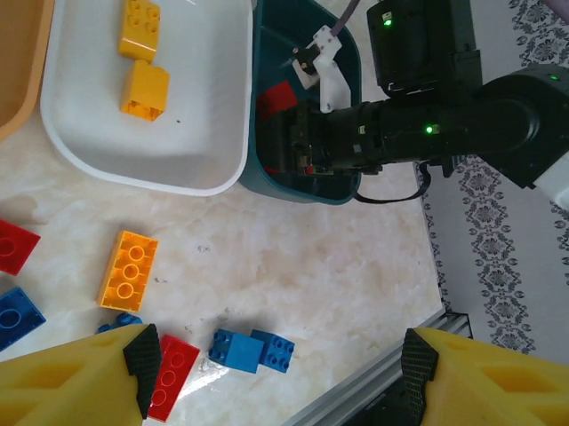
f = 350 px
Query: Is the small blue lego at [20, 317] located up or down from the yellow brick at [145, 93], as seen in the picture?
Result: down
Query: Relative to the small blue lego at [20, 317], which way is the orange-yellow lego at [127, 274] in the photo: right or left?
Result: right
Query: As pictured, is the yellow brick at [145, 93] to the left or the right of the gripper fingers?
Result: left
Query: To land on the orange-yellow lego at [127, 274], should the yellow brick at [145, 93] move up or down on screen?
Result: down
